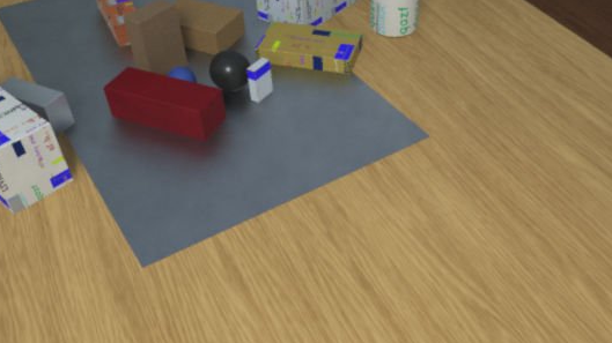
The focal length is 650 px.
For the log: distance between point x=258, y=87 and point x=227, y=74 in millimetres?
44
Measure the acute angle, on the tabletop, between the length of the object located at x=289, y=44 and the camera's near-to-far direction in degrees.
71
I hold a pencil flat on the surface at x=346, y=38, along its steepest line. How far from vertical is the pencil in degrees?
90
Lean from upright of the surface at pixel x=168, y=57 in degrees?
0
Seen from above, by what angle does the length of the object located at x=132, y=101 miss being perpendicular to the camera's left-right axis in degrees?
62
